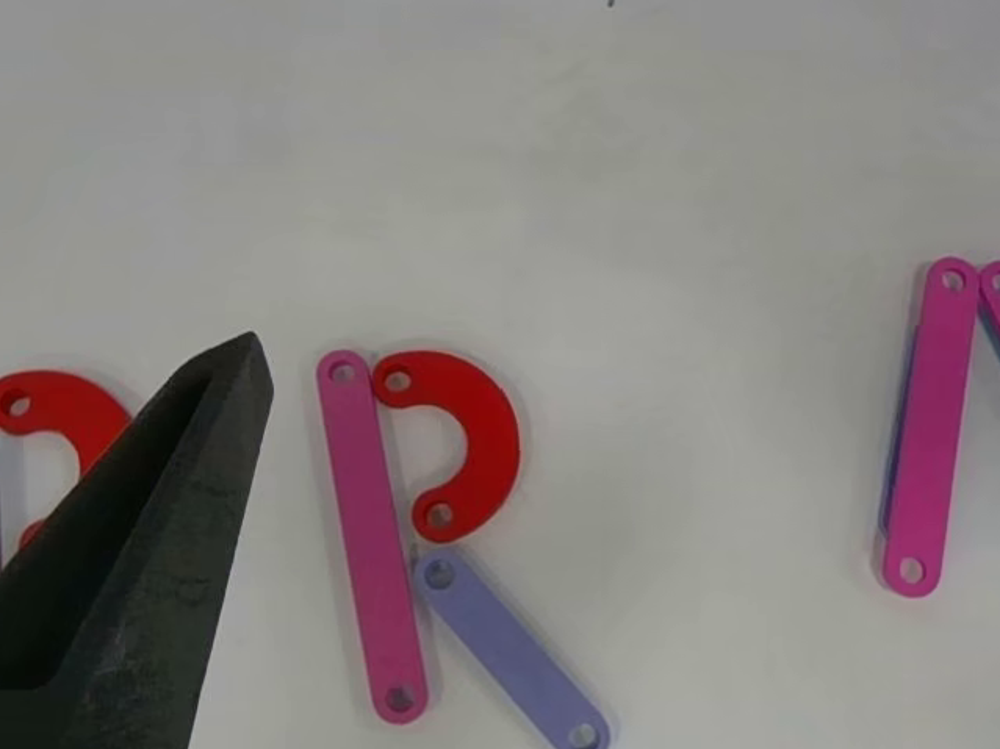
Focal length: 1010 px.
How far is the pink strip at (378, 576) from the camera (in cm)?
34.8
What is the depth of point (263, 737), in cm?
32.5
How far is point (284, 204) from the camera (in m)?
0.39
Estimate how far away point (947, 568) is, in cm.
36.1
